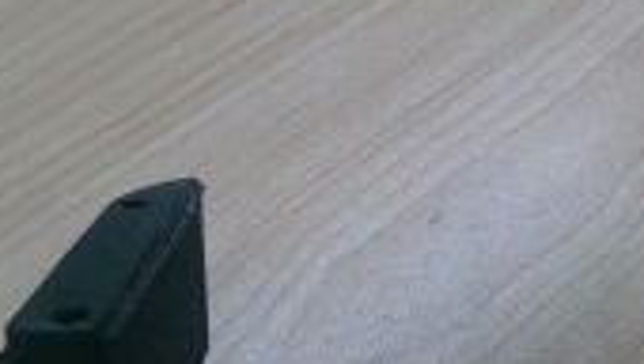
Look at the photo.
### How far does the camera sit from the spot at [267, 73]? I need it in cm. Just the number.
17.0

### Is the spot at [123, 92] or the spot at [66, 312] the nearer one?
spot at [66, 312]

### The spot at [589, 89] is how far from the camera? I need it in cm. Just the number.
16.0

